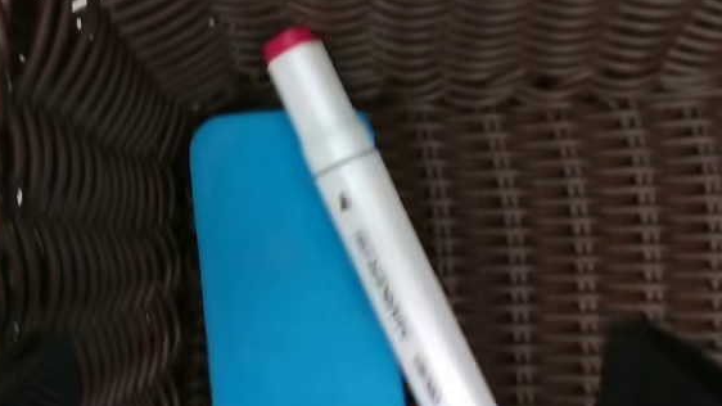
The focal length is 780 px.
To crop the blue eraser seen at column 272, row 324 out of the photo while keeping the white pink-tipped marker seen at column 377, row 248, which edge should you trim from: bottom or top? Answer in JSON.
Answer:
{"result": "bottom"}
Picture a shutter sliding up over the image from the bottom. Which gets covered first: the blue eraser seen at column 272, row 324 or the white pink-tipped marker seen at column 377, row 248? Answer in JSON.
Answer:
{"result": "the blue eraser"}
